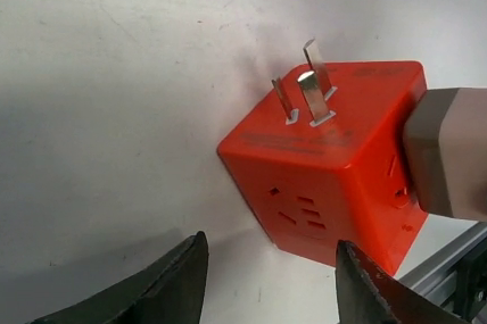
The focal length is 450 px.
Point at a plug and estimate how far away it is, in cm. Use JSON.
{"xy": [314, 158], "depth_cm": 13.8}
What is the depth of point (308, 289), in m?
0.230
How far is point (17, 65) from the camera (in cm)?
11.3
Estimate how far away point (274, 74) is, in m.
0.184
